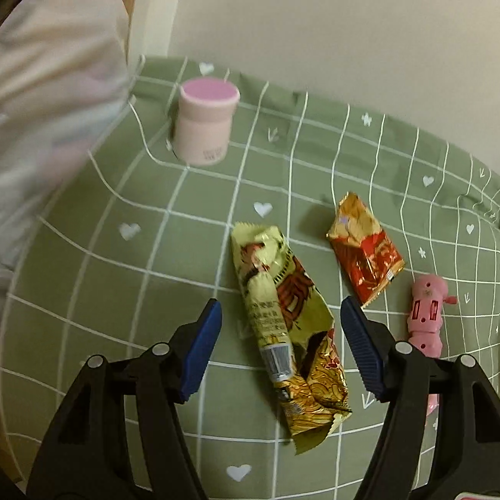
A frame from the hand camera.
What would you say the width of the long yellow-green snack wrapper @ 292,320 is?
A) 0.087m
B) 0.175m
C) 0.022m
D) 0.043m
D) 0.043m
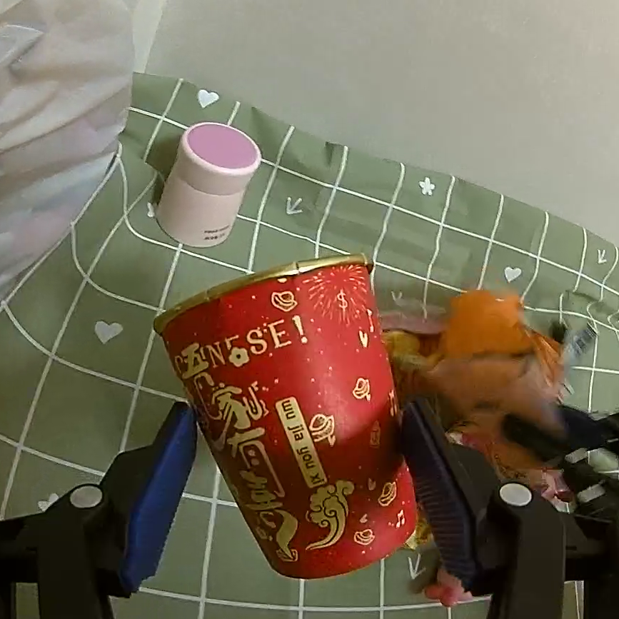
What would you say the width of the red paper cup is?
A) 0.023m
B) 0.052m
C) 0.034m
B) 0.052m
